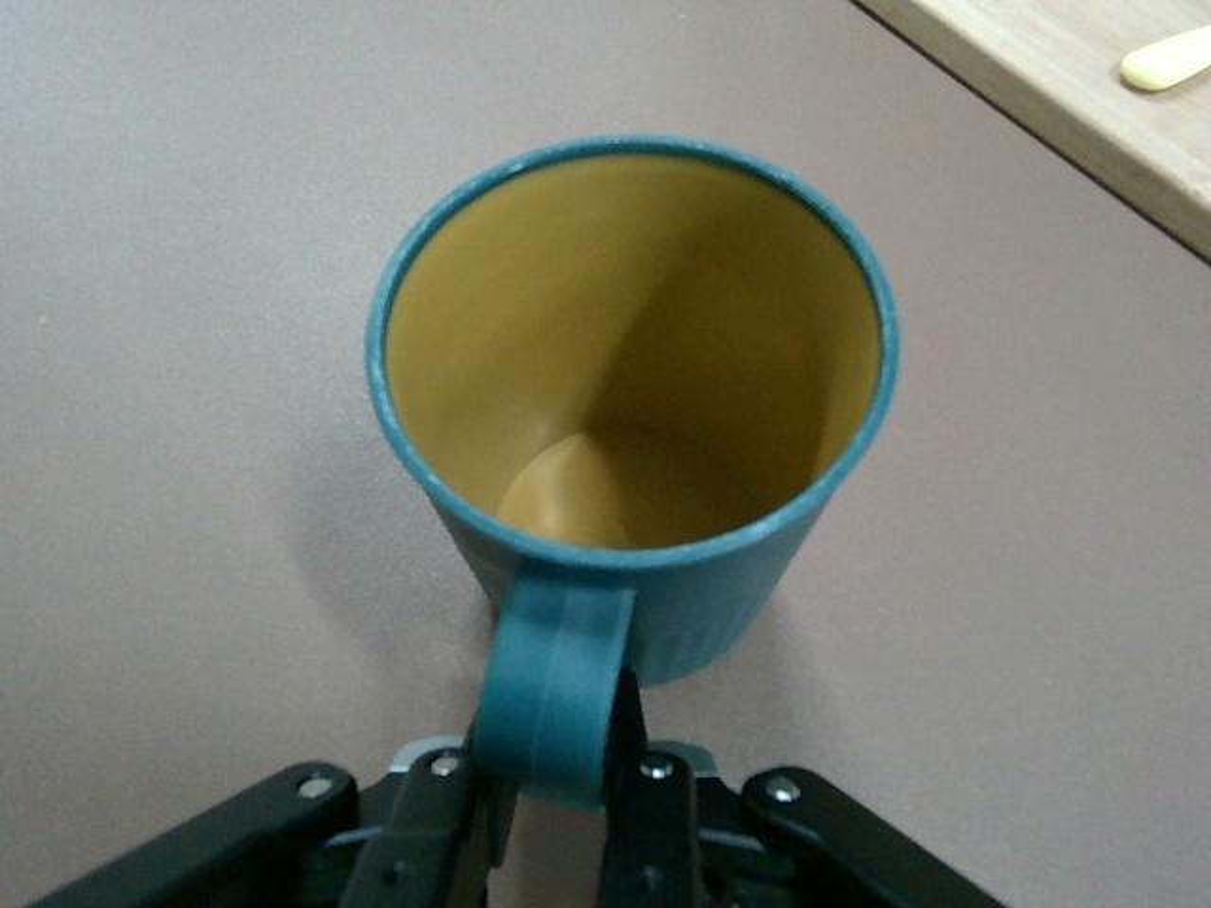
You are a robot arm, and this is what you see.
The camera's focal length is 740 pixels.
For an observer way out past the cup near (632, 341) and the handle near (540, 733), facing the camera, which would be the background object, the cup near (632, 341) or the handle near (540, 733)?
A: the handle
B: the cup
A: the handle
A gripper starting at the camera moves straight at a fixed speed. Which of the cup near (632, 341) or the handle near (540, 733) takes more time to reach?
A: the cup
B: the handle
A: the cup
